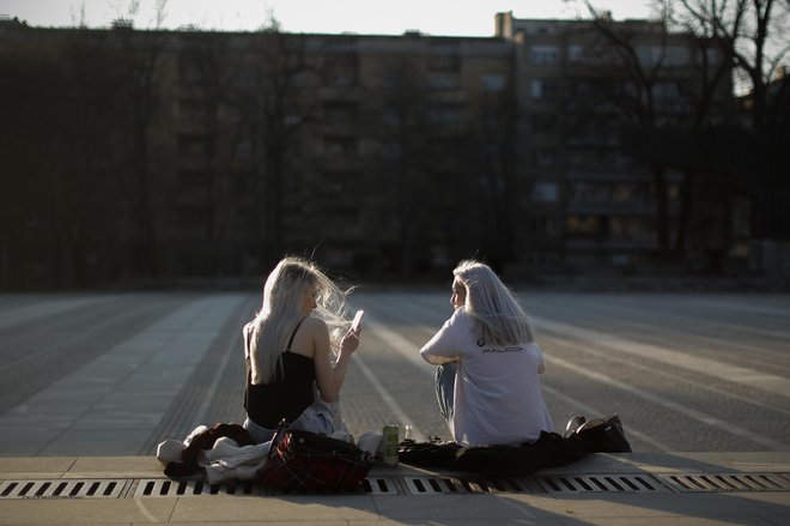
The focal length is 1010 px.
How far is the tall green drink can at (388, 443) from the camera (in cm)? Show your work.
Edge pixels: (391, 424), (388, 465)
True size ≈ 26.9 cm
Size in pixels = sqrt((391 - 388)^2 + (465 - 424)^2) = 41 px
Distance from the camera = focal length * true size / size in pixels = 1010 * 26.9 / 41 = 662.7 cm
